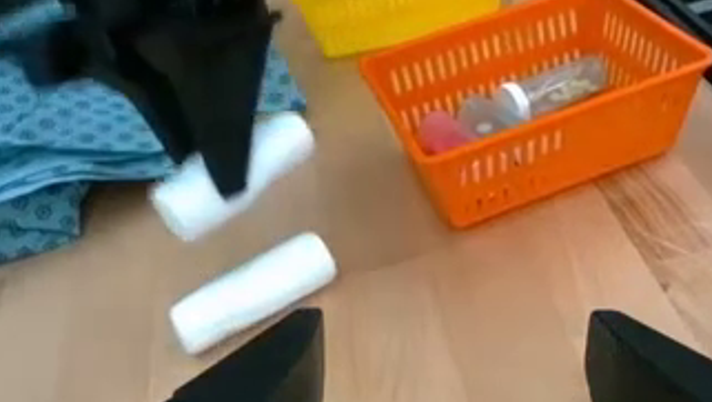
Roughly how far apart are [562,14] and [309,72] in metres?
0.216

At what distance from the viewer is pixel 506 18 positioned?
416mm

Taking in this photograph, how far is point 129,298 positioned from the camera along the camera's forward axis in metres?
0.406

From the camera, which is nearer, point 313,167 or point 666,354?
point 666,354

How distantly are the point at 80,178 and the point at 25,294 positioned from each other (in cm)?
7.6

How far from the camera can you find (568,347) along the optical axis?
32.9 cm

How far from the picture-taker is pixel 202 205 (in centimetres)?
31.9

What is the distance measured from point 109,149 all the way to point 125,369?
154mm

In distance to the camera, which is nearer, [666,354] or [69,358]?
[666,354]

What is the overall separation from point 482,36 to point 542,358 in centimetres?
19.2

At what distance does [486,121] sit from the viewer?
1.350 ft

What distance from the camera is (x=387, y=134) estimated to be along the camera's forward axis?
488mm

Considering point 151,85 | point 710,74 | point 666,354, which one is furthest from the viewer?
point 710,74

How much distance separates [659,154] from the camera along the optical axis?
39.4 cm

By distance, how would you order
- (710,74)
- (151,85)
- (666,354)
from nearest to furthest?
(666,354)
(151,85)
(710,74)

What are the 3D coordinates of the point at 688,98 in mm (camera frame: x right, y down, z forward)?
(167, -51, 354)

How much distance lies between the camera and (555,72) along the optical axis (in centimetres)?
42.5

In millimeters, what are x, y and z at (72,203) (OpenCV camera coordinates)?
(-174, 2, 447)

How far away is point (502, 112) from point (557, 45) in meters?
0.061

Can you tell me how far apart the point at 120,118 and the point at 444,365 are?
28.4cm

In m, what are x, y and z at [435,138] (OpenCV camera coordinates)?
(0.044, -0.034, 0.398)

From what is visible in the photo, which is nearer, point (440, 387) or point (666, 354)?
point (666, 354)

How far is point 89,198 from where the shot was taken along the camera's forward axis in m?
0.493
